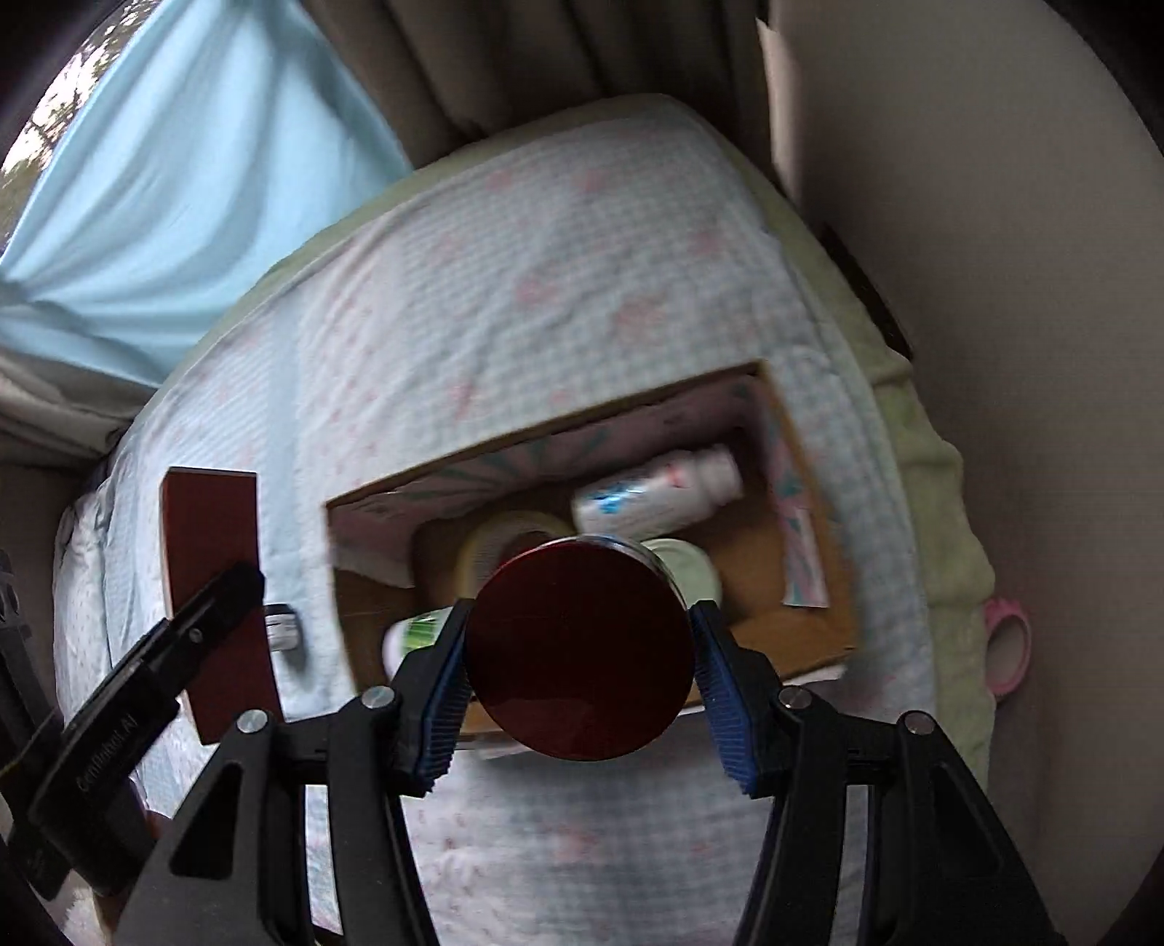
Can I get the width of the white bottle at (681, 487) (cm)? 4.5
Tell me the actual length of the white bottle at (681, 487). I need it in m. 0.108
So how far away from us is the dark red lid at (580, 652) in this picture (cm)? 9.4
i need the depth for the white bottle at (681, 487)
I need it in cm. 27.2
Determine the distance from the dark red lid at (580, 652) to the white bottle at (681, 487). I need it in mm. 192
